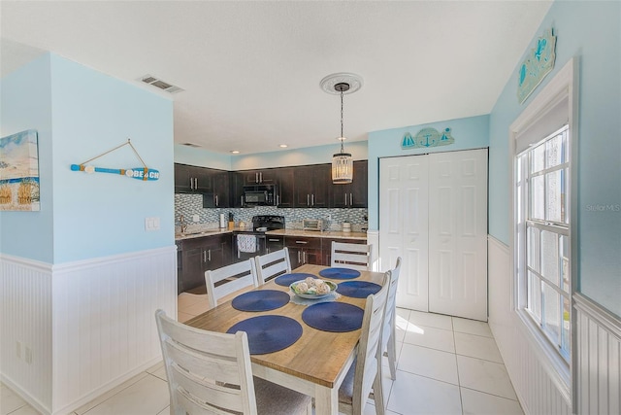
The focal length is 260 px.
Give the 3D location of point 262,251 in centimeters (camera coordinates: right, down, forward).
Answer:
(-85, 77, 455)

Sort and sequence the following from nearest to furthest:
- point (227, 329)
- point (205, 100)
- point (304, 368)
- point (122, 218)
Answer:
point (304, 368) < point (227, 329) < point (122, 218) < point (205, 100)

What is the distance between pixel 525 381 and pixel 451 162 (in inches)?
87.0

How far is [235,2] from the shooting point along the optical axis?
1.26 metres

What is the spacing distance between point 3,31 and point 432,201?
3.82 metres

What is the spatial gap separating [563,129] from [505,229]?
120 cm

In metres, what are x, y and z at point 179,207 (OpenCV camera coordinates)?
(-2.30, 0.00, 4.51)

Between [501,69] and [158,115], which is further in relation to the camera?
[158,115]

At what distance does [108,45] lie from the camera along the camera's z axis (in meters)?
1.61

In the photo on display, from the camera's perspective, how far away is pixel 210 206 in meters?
4.95

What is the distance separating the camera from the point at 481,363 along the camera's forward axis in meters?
2.22

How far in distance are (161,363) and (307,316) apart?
1.77 m

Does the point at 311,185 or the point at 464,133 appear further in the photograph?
the point at 311,185

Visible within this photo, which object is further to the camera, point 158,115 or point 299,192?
point 299,192

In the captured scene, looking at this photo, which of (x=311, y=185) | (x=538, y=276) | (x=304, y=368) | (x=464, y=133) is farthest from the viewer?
(x=311, y=185)

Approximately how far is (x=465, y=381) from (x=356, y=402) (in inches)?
52.7

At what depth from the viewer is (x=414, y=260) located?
3.30 m

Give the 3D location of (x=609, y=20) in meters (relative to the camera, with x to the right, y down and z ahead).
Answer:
(1.01, -0.63, 0.86)

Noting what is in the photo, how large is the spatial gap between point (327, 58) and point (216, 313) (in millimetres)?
1781

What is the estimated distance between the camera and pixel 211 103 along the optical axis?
2.53m

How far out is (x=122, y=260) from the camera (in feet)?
6.72

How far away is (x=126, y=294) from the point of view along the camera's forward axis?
2.09 meters

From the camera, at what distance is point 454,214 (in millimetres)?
3078
